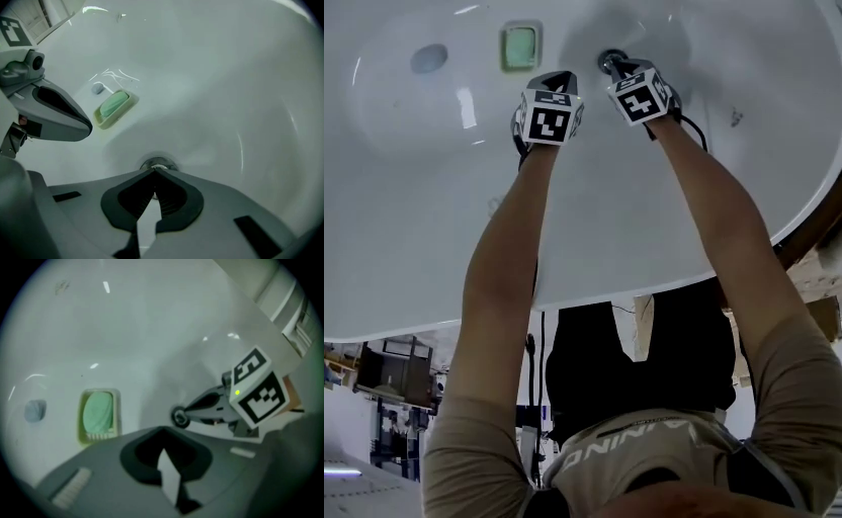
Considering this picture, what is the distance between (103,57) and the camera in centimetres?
28.5

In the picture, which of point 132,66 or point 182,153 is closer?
point 182,153

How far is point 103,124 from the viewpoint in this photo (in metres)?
0.185

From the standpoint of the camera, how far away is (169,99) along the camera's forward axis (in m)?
0.177

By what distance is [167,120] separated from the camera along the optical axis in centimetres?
16.4

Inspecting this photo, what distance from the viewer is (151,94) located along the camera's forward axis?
19.7 centimetres

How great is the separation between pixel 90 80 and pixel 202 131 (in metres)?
0.617

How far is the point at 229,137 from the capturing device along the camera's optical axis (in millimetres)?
126

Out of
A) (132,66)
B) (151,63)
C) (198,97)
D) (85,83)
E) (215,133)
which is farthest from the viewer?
(85,83)

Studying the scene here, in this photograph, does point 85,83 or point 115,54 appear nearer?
point 115,54

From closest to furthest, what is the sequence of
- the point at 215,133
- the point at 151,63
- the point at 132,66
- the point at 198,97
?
the point at 215,133
the point at 198,97
the point at 151,63
the point at 132,66

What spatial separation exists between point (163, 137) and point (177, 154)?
39 millimetres

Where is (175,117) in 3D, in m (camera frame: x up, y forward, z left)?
(0.023, 0.161, -0.026)

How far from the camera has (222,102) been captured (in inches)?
5.67

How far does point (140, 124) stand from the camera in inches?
6.99

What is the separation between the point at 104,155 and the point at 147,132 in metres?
0.121

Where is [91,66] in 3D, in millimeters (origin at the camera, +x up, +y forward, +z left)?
(381, 335, 423)

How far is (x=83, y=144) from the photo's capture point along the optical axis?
197 mm

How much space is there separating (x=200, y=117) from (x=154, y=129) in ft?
0.296

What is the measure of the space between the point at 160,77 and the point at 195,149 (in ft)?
0.633

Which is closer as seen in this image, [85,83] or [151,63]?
[151,63]

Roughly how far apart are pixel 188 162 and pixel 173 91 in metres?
0.148

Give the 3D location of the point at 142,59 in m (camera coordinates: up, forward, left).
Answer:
(0.209, 0.202, 0.056)
